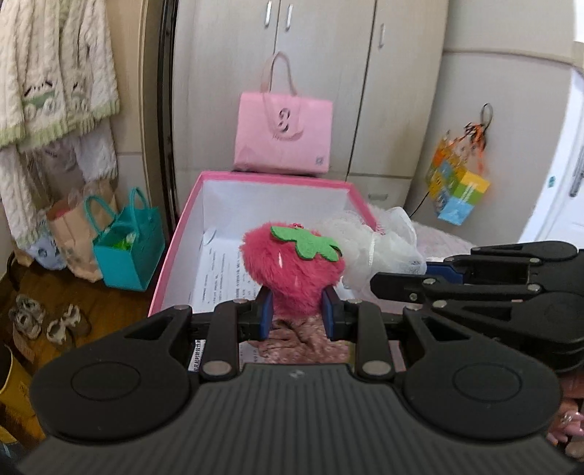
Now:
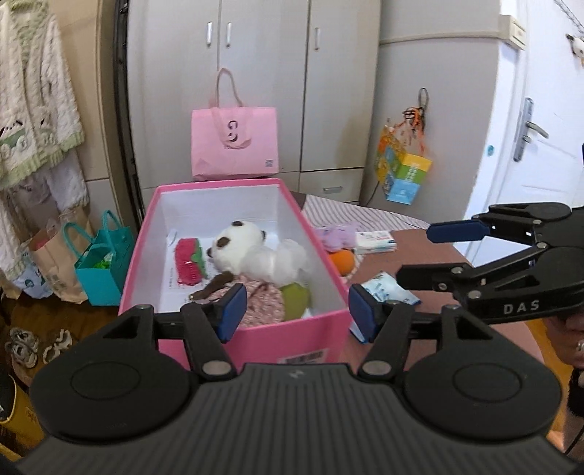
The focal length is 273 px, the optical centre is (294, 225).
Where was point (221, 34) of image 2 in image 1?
[281, 16]
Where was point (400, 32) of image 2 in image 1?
[467, 42]
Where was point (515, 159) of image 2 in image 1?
[571, 194]
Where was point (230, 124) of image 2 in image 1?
[282, 113]
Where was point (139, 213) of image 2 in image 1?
[170, 195]
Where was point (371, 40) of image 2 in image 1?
[435, 46]
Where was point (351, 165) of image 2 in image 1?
[400, 174]
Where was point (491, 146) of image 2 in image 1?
[553, 177]
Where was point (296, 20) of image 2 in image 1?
[362, 13]
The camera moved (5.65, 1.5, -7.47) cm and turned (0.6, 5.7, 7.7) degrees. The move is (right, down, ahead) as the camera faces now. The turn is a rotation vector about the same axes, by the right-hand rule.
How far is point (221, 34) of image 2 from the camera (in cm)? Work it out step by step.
Same point in image 1: (281, 16)
Lens distortion: too large to triangulate
Depth by eye ~ 79.9 cm
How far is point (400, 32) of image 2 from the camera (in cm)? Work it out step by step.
Same point in image 1: (467, 42)
Lens distortion: too large to triangulate
Depth by eye ~ 88.9 cm
